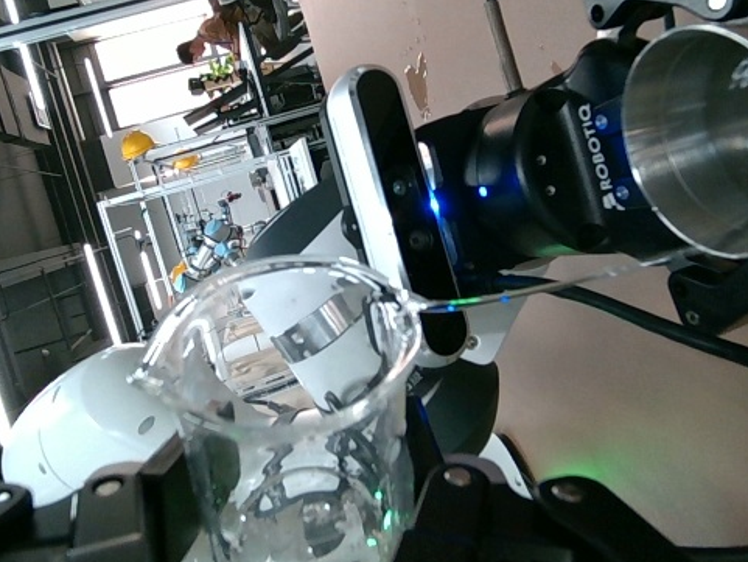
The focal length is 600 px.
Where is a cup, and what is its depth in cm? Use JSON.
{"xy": [279, 363], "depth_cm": 14.8}
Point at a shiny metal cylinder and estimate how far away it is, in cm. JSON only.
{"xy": [731, 109], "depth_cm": 15.8}
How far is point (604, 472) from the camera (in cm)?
59.2
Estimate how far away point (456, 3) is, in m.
0.605
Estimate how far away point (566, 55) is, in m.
0.447
